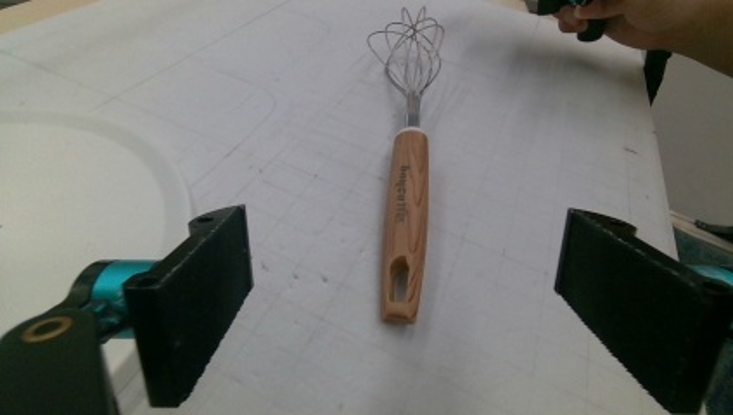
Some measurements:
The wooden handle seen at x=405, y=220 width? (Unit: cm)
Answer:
2.2 centimetres.
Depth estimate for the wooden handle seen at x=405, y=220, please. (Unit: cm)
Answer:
19.4 centimetres.
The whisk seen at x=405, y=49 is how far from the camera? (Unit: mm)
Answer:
372 millimetres.
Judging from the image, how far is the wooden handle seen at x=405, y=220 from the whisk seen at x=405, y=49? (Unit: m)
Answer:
0.243 metres.
